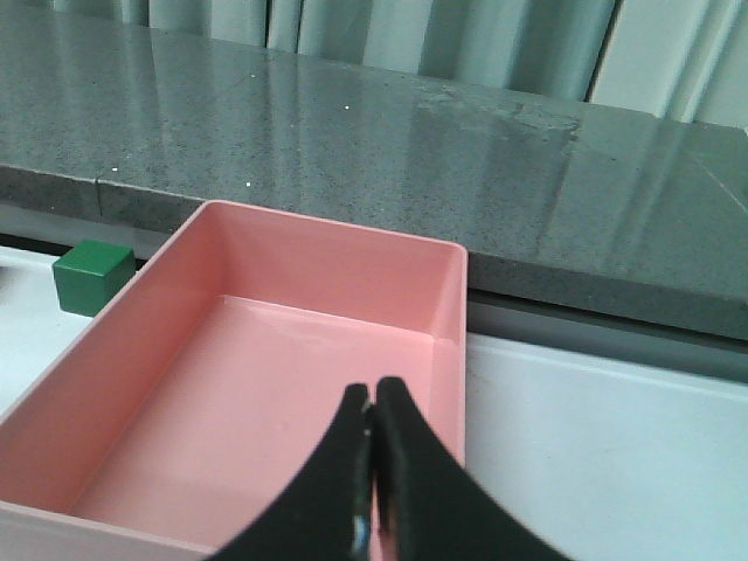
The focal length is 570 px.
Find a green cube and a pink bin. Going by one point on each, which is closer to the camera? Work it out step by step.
Green cube: pixel (95, 269), depth: about 50.2 cm
Pink bin: pixel (193, 397), depth: about 44.8 cm
Depths: 44.8 < 50.2
Closer: pink bin
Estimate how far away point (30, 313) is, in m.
0.521
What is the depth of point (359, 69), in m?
1.043
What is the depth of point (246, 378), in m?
0.472
